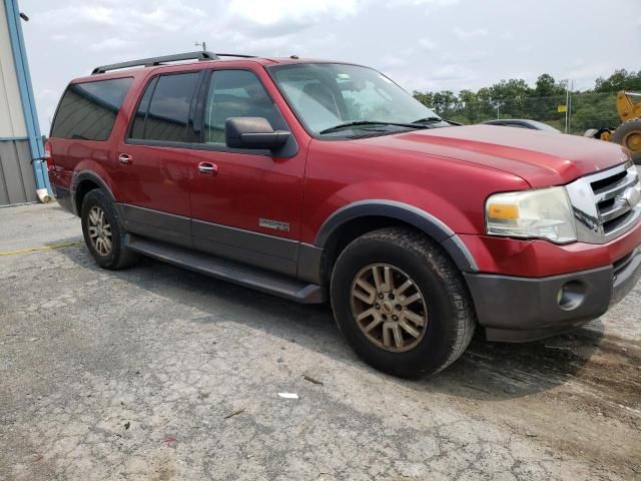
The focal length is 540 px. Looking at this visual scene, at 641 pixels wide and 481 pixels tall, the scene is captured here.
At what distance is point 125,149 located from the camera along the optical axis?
4738mm

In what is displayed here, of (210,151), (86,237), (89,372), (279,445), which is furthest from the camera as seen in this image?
(86,237)

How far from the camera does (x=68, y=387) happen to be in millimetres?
3135

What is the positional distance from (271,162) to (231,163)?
391 mm

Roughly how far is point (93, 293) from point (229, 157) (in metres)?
2.01

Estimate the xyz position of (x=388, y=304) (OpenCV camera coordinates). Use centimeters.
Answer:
(38, 36, 300)

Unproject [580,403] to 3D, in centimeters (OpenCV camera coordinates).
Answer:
(137, 86, 283)

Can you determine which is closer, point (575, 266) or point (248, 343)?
point (575, 266)

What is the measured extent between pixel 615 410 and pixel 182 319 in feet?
9.51

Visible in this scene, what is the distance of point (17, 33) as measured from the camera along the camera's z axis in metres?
10.9

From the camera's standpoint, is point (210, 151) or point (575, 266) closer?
point (575, 266)

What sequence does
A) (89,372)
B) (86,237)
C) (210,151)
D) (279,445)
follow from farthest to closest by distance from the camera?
(86,237)
(210,151)
(89,372)
(279,445)

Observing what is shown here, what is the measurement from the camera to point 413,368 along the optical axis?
2979mm

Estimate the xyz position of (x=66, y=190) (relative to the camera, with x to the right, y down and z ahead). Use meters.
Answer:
(-2.70, -0.53, 5.71)

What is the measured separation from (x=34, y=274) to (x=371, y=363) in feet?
13.0

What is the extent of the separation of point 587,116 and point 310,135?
1976 cm

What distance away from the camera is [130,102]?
190 inches

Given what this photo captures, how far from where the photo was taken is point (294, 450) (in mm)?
2484

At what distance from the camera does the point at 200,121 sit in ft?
13.4

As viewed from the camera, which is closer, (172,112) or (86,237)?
(172,112)

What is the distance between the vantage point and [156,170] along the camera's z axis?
14.5ft

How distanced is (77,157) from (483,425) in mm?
4601

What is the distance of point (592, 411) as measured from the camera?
2750 mm
